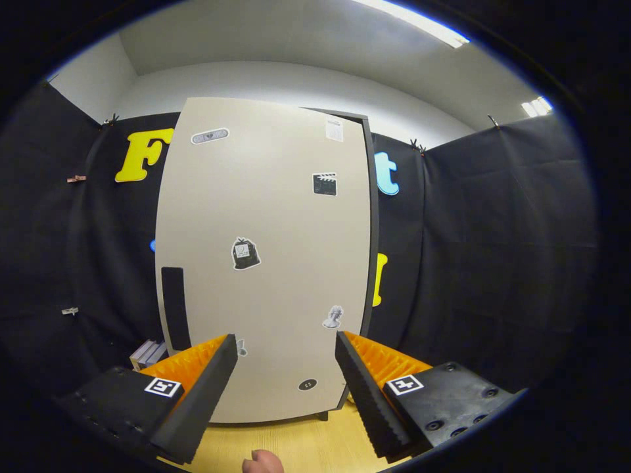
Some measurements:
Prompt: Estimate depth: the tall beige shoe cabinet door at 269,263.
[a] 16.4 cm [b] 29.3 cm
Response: [b] 29.3 cm

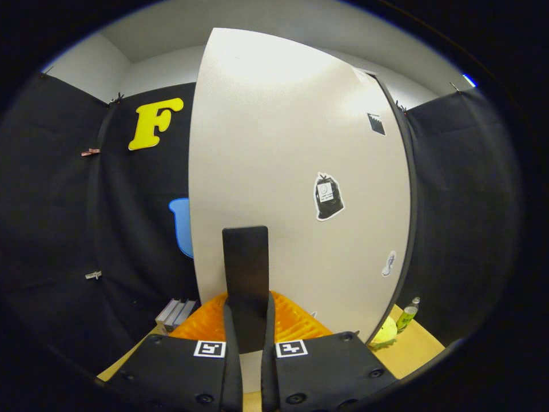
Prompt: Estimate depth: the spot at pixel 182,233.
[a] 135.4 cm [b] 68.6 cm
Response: [b] 68.6 cm

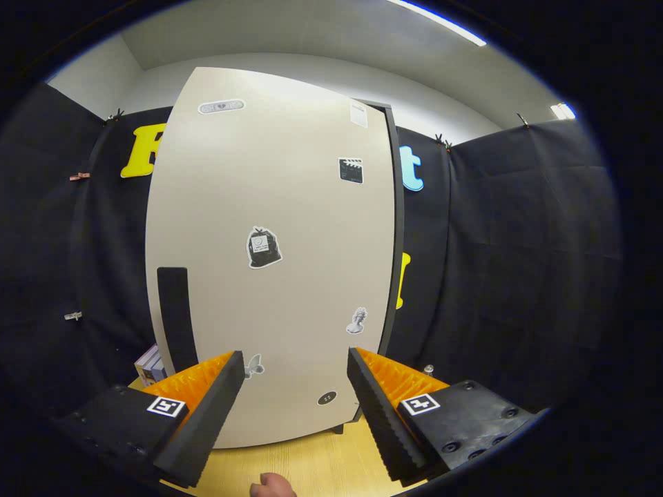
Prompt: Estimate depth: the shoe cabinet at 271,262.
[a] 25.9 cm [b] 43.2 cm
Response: [a] 25.9 cm

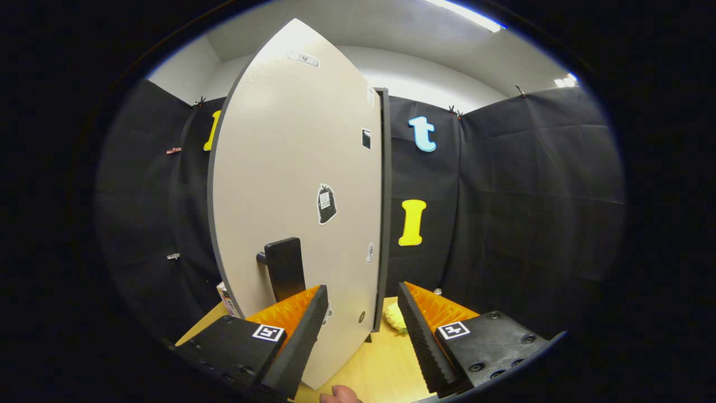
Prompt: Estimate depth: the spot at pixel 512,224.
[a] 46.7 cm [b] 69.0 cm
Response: [b] 69.0 cm

